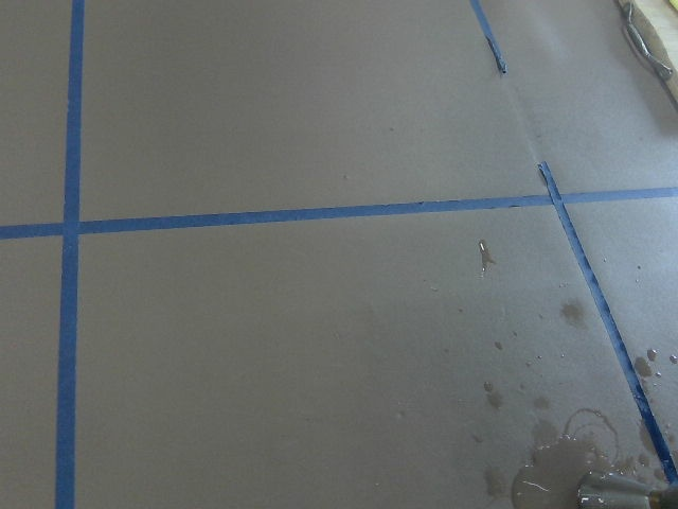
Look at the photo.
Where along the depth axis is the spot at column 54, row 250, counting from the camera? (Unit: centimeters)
33.3 centimeters
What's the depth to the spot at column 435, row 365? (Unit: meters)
0.357 meters
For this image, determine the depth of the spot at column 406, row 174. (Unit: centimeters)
42.6 centimeters
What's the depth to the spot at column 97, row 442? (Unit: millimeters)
291 millimeters
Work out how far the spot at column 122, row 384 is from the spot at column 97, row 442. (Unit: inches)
1.4 inches
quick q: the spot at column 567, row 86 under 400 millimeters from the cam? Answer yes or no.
no
